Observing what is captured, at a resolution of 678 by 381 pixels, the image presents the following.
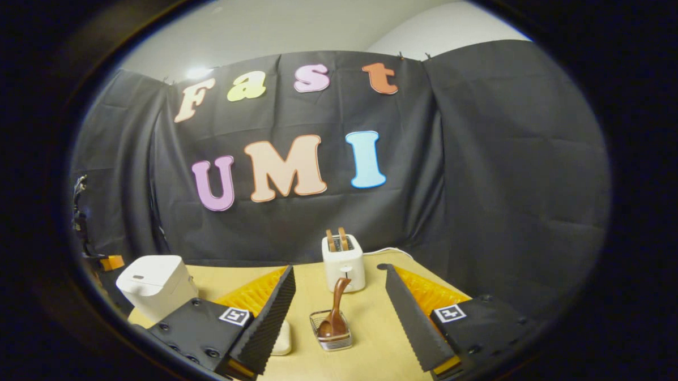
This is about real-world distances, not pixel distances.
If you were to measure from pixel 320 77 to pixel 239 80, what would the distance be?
1.604 feet

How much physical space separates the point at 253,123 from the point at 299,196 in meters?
0.483

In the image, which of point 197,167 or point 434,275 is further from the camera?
point 197,167

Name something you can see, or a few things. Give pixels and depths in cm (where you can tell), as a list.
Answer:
- chopstick holder (336, 345)
- toaster (344, 262): 50.0 cm
- wooden table (369, 350)

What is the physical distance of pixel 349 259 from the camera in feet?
1.651

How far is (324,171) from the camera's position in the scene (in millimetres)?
854

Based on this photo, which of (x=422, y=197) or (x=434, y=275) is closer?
(x=434, y=275)

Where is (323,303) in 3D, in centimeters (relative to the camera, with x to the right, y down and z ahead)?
(-5.1, 40.4, 47.3)

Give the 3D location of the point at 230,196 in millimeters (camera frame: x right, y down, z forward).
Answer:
(-542, 31, 794)

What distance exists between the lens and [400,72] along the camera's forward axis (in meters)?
0.928

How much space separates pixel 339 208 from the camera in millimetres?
867

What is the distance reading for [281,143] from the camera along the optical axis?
0.815 meters

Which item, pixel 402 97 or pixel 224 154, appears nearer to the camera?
pixel 224 154

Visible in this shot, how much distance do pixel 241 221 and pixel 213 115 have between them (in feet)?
2.218

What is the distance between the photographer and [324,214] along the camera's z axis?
0.858m

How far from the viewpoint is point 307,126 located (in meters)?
0.840

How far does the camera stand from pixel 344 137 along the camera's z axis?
2.869ft

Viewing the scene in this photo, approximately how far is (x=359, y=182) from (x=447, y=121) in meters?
0.648
